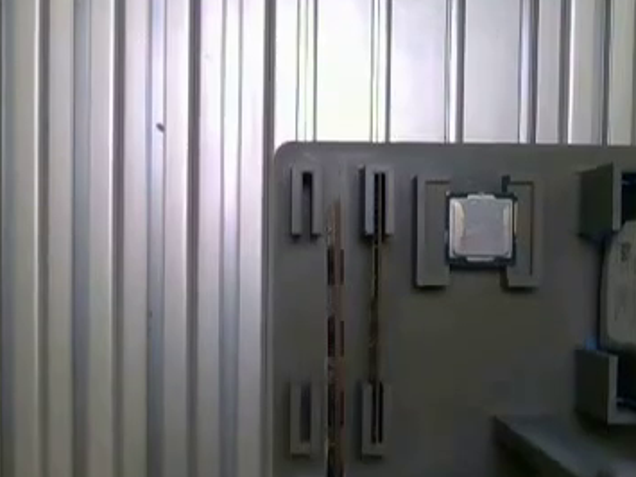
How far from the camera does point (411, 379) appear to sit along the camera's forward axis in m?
0.371

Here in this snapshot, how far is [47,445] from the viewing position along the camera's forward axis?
0.361 meters

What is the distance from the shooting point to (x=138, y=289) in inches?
14.48

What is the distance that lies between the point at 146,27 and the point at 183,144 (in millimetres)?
64

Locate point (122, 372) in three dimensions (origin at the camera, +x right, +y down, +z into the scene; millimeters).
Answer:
(-103, 71, 365)

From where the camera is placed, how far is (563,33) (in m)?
0.389

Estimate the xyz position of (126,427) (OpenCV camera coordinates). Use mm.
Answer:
(-102, 100, 364)

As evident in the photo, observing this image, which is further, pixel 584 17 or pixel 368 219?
pixel 584 17

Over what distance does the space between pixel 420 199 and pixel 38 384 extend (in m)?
0.221

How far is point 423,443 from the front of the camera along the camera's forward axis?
37.0cm

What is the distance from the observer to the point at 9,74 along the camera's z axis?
369 mm

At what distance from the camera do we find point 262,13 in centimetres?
37.9

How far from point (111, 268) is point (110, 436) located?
89 millimetres

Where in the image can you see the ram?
(334, 348)

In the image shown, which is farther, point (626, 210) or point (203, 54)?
point (203, 54)

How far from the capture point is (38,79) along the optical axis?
370 millimetres

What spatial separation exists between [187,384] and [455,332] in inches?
5.67
